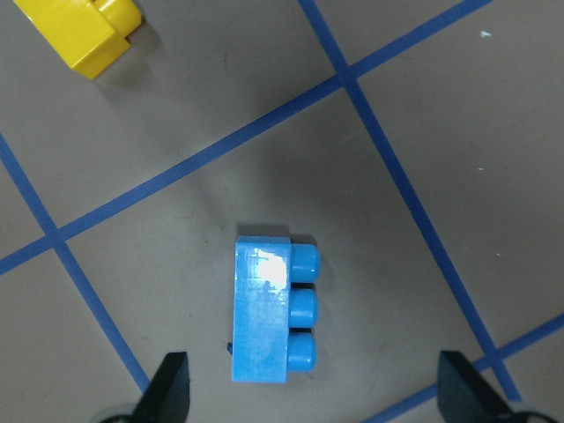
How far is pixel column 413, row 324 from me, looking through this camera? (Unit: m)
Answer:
Around 0.308m
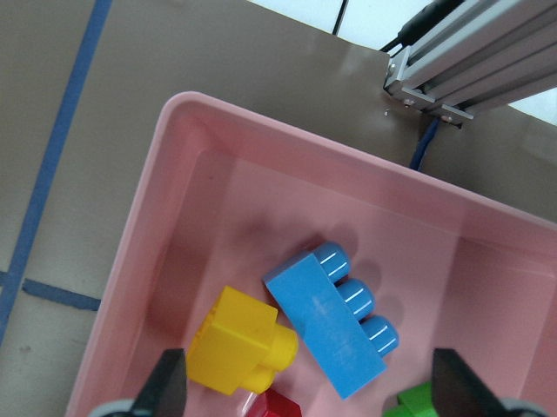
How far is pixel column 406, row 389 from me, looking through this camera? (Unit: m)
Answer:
Around 0.309m
